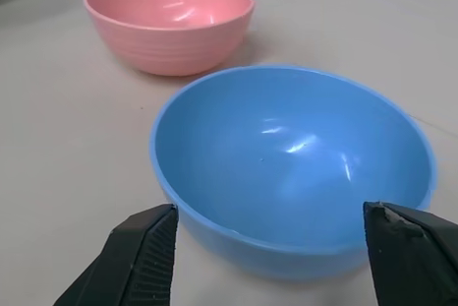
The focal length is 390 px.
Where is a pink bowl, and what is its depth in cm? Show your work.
Location: (166, 40)
Opposite edges: (93, 21), (249, 21)
Span in pixels = 249 - 93 = 156 px
Real span: about 11.6 cm
Depth = focal length * real span / span in pixels = 390 * 11.6 / 156 = 29.0 cm
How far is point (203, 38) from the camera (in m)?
0.280
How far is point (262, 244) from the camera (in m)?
0.143
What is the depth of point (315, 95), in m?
0.247
